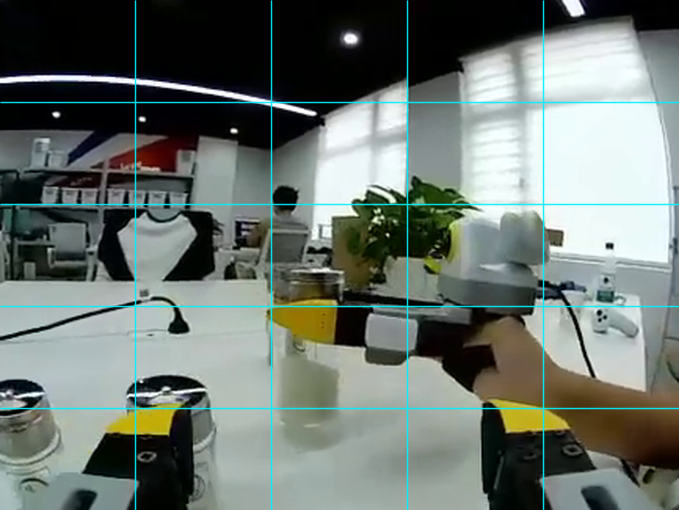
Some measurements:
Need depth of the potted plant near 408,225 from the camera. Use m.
About 0.897 metres.
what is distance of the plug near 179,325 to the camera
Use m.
About 0.481 metres.
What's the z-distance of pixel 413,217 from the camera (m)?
About 0.877 metres.
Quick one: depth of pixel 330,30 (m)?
About 2.673 metres.
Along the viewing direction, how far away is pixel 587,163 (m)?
About 1.712 metres.
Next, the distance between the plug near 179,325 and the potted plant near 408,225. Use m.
About 0.643 metres.
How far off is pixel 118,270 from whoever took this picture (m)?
About 0.997 metres.
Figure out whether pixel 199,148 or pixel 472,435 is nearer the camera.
Pixel 472,435.
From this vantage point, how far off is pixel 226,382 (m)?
About 0.339 metres.
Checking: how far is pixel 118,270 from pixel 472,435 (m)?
About 1.190 metres.
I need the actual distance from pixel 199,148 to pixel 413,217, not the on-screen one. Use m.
About 4.800 metres.
